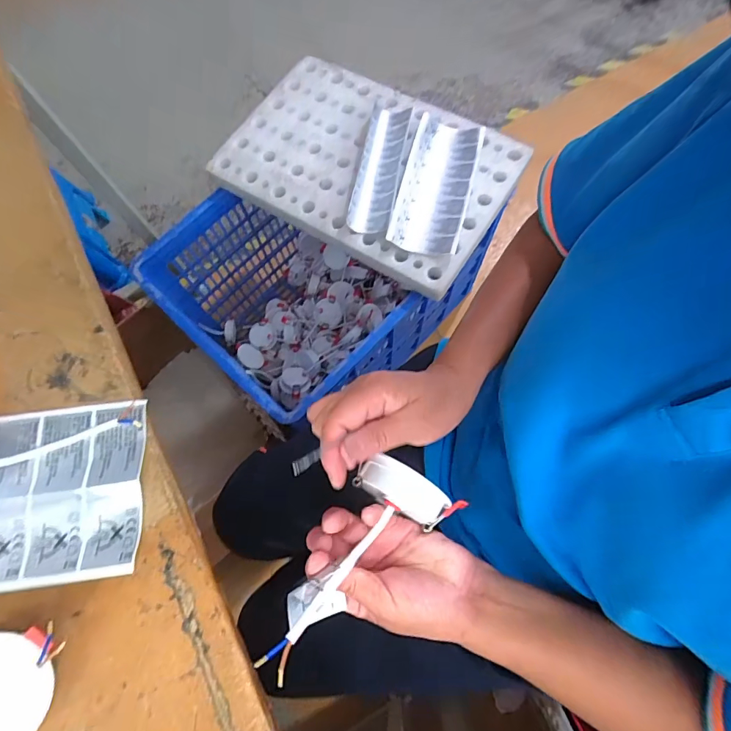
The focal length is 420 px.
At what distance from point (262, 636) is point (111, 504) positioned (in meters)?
0.28

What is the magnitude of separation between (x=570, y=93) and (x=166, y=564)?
1904 millimetres

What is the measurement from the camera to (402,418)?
0.899 feet

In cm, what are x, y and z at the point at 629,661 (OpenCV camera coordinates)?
(17.5, 19.7, 27.7)

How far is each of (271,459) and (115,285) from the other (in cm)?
89.4

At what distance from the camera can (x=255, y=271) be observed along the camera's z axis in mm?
1127

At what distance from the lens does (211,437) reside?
1076 mm

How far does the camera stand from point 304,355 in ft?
3.24

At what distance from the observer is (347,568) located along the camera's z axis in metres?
0.27

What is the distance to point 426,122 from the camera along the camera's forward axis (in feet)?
2.73

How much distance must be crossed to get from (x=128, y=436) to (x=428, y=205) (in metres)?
0.67

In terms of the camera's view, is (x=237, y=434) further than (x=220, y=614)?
Yes

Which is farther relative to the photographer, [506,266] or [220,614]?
[506,266]

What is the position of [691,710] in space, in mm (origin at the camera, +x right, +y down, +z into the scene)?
(203, 215, 259)

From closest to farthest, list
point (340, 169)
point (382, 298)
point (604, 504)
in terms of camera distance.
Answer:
point (604, 504) < point (340, 169) < point (382, 298)

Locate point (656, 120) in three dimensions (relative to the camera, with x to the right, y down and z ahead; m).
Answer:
(0.188, -0.158, 0.268)

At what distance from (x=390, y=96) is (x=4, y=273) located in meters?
0.81

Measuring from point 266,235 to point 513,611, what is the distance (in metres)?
0.98

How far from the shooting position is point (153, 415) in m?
1.08

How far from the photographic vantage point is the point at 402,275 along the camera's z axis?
2.467ft

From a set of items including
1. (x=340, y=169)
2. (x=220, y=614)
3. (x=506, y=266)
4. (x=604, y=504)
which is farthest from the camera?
(x=340, y=169)

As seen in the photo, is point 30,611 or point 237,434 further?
point 237,434

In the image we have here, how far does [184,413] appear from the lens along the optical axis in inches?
42.80
